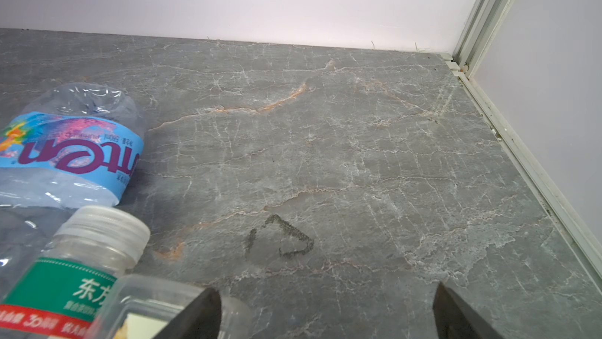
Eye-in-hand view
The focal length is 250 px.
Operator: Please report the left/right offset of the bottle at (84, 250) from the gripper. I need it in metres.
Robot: Close to 0.131 metres left.
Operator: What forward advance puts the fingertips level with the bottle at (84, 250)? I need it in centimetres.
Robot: That'd be 3.7 centimetres.
